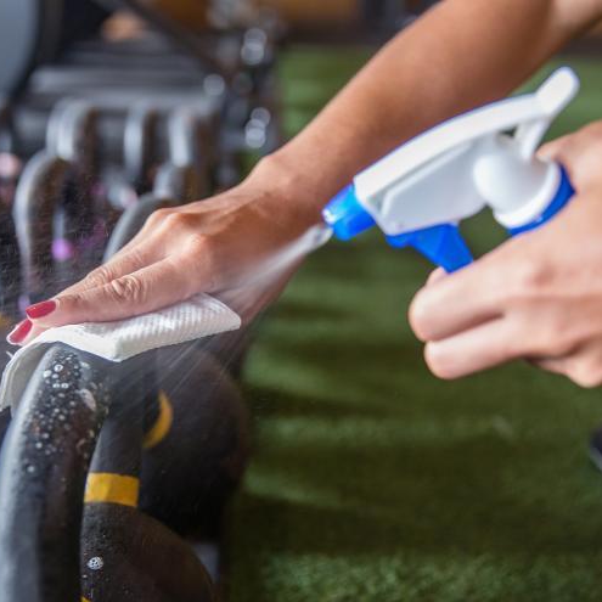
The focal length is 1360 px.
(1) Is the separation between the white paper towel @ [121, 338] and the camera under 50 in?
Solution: yes
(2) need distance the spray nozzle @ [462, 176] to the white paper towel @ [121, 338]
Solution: approx. 8.0 in
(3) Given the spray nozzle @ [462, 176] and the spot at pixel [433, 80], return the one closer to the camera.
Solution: the spray nozzle @ [462, 176]
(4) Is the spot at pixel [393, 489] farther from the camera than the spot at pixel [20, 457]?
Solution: yes
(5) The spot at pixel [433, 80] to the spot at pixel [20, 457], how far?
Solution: approx. 18.1 in
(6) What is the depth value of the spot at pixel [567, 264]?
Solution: approx. 26.1 in
